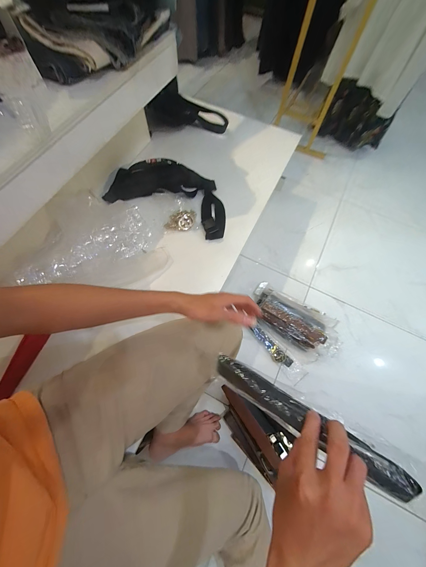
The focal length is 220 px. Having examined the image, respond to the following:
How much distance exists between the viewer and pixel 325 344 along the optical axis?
0.80 metres

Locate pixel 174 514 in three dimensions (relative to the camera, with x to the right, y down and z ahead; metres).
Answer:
(-0.069, 0.409, 0.384)

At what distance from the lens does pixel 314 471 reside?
227 mm

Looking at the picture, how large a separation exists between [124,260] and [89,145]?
0.28m

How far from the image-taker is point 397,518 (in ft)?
2.30

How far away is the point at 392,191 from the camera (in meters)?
1.25

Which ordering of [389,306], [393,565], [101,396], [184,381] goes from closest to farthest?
[101,396], [184,381], [393,565], [389,306]

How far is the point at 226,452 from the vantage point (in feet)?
2.35

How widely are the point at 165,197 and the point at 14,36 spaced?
1.457ft

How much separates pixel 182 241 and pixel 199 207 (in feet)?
0.47

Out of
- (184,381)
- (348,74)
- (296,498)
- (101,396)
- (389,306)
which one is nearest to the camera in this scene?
(296,498)

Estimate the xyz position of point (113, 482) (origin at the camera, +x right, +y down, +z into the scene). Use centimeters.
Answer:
(-16.7, 33.3, 36.2)

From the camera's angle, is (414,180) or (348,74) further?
(414,180)

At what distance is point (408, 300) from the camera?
0.99 meters

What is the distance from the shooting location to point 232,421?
73.6 centimetres

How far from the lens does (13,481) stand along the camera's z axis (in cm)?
26.2

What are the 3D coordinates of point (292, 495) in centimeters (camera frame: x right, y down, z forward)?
(8.3, 22.1, 22.6)

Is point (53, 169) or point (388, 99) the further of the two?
point (388, 99)

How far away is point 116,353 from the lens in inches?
16.90

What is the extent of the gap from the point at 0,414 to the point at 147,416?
8.91 inches

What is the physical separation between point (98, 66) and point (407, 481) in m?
0.92

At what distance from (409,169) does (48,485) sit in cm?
207.2
